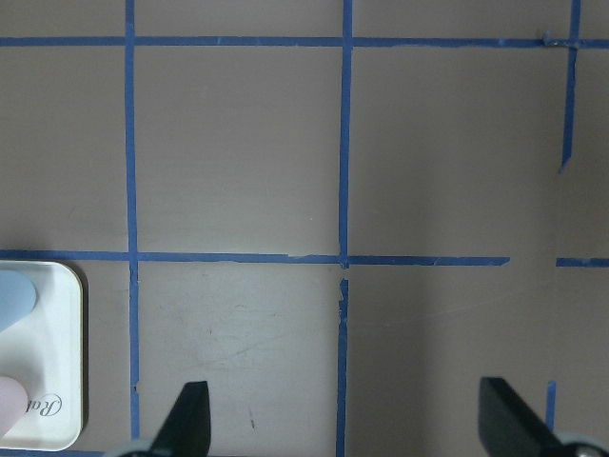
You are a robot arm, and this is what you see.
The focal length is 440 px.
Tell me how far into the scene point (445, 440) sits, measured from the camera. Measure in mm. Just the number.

516

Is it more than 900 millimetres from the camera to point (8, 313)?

No.

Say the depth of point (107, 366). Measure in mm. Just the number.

521

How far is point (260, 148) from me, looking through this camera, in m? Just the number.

0.498

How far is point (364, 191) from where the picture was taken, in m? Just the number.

0.498

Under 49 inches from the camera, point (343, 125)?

Yes.

